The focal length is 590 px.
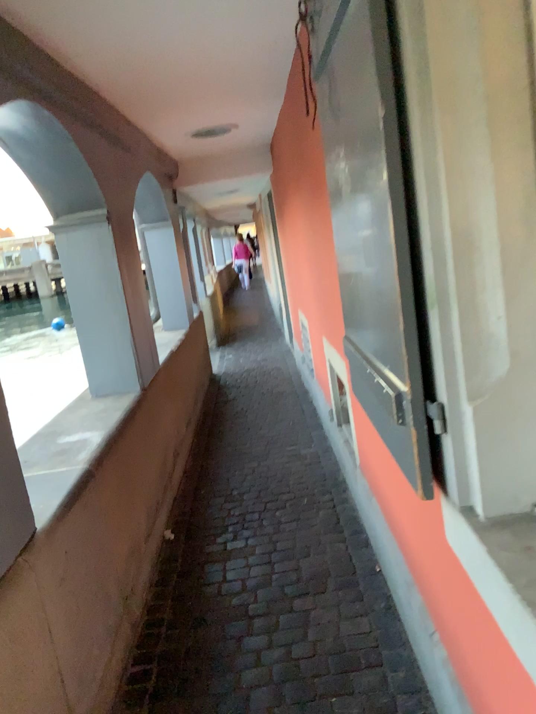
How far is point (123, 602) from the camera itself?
223cm

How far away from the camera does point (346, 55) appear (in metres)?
1.27

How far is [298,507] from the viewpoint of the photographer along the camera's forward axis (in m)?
3.09

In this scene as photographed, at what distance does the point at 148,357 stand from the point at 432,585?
7.54ft

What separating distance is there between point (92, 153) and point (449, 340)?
2.21 metres

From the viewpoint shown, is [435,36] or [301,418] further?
[301,418]

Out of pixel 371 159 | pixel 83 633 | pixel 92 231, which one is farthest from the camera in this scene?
pixel 92 231

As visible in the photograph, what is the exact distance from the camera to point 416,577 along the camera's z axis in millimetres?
1765

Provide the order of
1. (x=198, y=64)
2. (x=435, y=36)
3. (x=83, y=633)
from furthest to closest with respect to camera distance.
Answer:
1. (x=198, y=64)
2. (x=83, y=633)
3. (x=435, y=36)

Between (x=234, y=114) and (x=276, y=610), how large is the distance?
2721 millimetres

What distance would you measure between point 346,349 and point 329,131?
2.08ft

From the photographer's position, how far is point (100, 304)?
10.1 ft

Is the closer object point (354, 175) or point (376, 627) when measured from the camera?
point (354, 175)

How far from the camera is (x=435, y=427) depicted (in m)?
1.22

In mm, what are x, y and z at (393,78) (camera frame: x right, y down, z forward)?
(226, -484, 1059)

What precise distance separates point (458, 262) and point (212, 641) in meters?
1.72

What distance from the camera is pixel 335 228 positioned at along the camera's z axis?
1.56 meters

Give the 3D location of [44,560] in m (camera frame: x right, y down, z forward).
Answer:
(-0.60, 0.57, 1.60)

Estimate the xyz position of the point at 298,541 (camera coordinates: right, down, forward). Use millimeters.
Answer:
(149, 896, 2770)

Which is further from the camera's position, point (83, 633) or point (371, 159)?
point (83, 633)

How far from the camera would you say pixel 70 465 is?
83.0 inches

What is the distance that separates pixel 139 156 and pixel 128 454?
2.13m

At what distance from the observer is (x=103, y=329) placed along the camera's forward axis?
3.11m
